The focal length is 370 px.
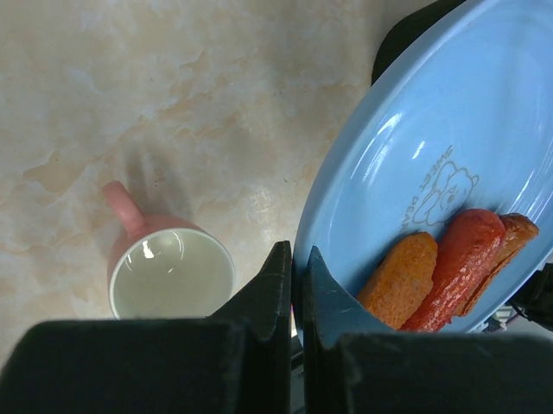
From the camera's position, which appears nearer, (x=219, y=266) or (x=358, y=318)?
(x=358, y=318)

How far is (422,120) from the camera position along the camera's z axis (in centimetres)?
14.1

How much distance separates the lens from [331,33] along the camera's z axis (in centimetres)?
38.8

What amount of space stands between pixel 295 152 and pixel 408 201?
0.775 ft

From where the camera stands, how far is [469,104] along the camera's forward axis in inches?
5.89

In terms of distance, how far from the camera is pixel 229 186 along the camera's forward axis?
366mm

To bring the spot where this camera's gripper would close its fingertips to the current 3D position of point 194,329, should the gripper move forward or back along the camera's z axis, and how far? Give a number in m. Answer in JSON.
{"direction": "back", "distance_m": 0.115}

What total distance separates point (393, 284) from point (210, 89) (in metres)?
0.252

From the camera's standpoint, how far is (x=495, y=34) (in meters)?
0.131

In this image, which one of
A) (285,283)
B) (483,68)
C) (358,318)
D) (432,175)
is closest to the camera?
(358,318)

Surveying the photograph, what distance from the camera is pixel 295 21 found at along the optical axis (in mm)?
369

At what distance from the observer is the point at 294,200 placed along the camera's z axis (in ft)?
1.312

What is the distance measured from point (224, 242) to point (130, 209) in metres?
0.140

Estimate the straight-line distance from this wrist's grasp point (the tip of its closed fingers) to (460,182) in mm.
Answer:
92

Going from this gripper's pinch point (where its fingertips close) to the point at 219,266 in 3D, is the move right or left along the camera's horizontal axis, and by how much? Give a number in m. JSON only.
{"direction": "left", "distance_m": 0.050}

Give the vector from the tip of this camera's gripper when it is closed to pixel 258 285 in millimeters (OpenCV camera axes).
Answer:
(-13, 2, -48)

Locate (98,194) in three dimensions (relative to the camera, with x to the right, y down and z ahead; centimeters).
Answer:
(-14.7, -1.0, 31.7)

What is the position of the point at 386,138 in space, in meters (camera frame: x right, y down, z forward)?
(0.041, -0.025, 0.137)

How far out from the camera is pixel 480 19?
12.1cm

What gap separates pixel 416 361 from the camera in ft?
0.101

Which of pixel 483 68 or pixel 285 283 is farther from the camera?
pixel 483 68

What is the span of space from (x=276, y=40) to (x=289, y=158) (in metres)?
0.115

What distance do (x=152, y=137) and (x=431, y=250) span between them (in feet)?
0.821

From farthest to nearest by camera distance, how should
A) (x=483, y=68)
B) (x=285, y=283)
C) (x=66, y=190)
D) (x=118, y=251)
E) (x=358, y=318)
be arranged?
(x=66, y=190) > (x=118, y=251) > (x=483, y=68) > (x=285, y=283) > (x=358, y=318)

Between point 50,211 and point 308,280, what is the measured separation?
273mm

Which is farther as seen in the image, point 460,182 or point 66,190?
point 66,190

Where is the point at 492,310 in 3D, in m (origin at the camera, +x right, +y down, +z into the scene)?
(0.134, 0.064, 0.223)
